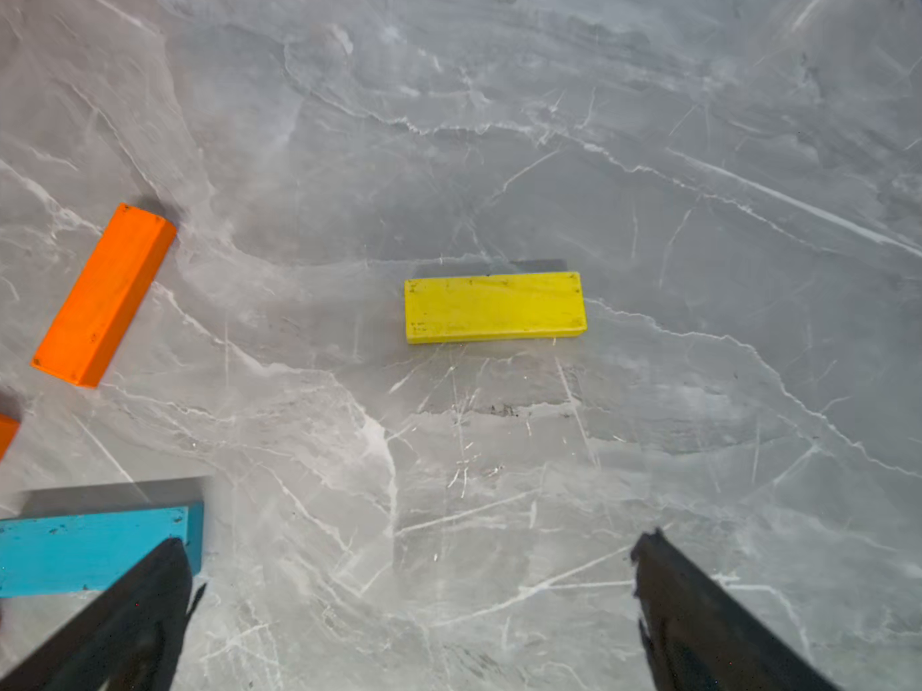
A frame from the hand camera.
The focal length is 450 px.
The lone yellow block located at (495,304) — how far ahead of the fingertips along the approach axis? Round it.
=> 14 centimetres or so.
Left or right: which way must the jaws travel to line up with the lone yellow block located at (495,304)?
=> Hmm, right.
